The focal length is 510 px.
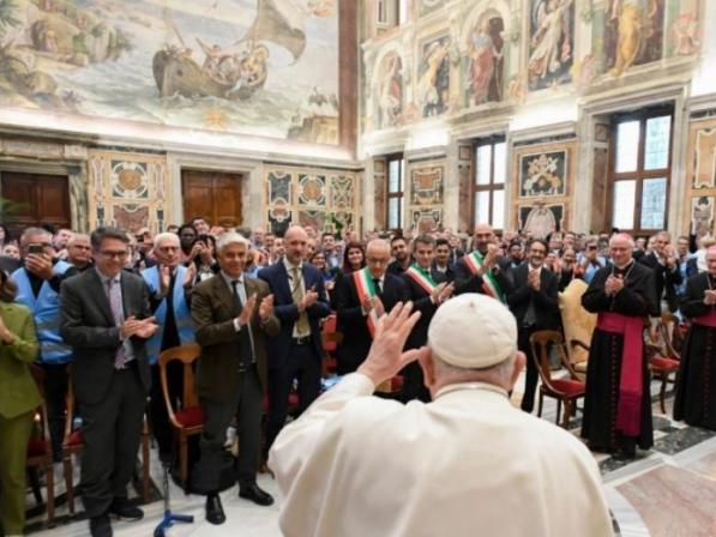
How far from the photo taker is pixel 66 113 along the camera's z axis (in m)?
13.5

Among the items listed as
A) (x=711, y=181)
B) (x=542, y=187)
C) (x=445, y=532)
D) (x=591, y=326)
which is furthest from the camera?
(x=542, y=187)

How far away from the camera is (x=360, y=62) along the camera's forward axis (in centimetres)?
1788

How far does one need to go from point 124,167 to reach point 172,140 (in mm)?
1539

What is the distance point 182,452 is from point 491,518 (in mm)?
3234

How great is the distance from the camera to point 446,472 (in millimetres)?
1117

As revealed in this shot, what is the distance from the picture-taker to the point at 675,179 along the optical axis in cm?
971

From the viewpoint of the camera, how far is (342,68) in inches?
698

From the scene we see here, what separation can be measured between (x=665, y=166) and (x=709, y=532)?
920 cm

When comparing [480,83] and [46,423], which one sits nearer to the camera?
[46,423]

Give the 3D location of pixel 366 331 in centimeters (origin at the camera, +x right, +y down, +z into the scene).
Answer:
(8, 57, 456)

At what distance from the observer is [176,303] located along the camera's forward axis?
4.25m

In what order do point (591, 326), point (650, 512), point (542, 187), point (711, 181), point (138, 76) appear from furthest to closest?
1. point (138, 76)
2. point (542, 187)
3. point (711, 181)
4. point (591, 326)
5. point (650, 512)

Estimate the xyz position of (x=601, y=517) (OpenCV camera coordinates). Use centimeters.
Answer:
(58, 59, 118)

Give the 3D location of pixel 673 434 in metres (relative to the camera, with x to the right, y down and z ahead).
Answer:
(3.03, 1.59, 4.72)

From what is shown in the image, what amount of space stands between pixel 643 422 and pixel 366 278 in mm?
2682

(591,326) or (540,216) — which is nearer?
(591,326)

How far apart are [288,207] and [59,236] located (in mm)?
9729

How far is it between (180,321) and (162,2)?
13629 mm

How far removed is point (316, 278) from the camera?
423 cm

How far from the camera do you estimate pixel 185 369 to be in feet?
12.8

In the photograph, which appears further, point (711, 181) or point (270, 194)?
point (270, 194)

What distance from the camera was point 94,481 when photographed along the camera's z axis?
127 inches
